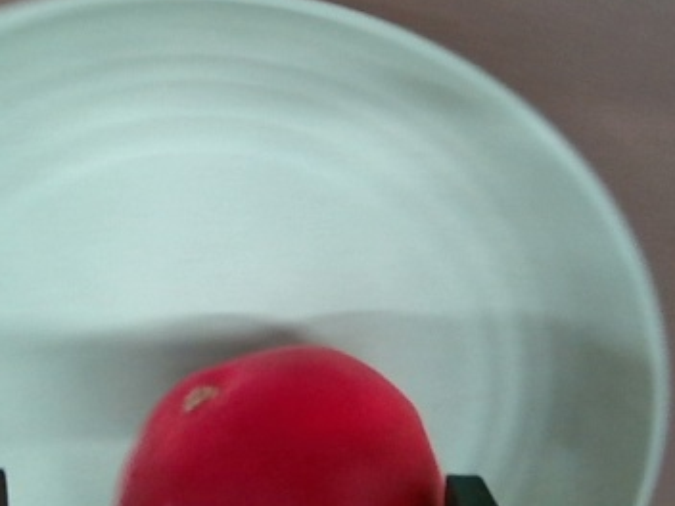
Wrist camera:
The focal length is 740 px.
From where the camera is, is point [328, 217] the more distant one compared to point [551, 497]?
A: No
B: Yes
A

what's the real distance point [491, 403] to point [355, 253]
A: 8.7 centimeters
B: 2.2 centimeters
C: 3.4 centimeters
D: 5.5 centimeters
D

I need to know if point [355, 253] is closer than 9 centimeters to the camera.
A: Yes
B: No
B

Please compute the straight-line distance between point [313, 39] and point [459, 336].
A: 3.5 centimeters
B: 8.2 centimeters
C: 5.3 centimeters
B

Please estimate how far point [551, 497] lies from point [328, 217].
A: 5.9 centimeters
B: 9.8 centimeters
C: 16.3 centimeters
B

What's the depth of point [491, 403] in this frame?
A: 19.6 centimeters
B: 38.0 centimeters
A

